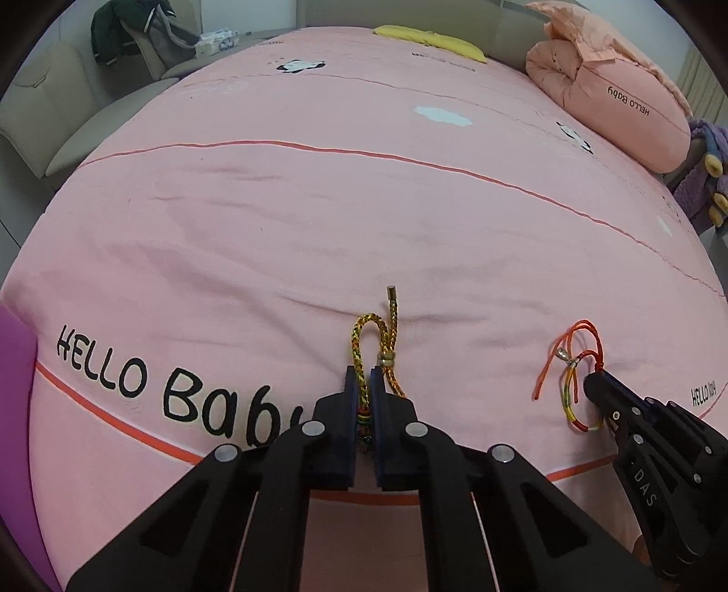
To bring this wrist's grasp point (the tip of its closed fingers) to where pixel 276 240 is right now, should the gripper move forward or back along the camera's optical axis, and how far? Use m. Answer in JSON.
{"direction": "forward", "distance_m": 0.025}

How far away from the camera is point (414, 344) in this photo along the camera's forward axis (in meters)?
0.13

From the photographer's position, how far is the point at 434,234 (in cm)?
17.4

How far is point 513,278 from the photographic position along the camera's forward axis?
165mm

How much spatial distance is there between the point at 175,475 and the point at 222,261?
117mm

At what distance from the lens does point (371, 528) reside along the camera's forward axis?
0.09m

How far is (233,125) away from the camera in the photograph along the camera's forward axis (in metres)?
0.23

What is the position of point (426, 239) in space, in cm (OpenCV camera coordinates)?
(3.9, -4.1, 17.1)

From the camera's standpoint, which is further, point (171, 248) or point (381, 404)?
point (171, 248)

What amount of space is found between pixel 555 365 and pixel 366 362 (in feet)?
0.38

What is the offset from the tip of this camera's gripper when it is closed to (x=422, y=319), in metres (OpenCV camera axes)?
(0.030, -0.027, 0.011)

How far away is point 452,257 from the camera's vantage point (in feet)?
0.55

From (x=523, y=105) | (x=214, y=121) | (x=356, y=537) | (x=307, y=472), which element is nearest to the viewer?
(x=307, y=472)

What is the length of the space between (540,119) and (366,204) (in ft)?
1.73

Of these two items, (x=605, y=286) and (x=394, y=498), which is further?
(x=605, y=286)

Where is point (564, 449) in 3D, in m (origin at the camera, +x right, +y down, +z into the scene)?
(0.113, 0.081, 0.112)

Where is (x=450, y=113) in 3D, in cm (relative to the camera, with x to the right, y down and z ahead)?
(11.6, -26.0, 30.1)

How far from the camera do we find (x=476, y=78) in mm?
493

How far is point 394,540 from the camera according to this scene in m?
0.09

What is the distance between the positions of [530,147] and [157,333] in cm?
44.8

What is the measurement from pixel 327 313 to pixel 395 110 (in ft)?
0.92

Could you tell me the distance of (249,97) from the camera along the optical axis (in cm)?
27.1

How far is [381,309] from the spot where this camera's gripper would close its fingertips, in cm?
3.5

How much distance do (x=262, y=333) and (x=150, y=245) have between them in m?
0.11

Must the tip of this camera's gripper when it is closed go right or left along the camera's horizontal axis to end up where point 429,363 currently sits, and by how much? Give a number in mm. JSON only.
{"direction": "right", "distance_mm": 31}

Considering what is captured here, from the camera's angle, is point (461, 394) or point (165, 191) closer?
point (461, 394)

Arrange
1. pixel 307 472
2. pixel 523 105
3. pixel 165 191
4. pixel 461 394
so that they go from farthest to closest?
pixel 523 105 → pixel 165 191 → pixel 461 394 → pixel 307 472
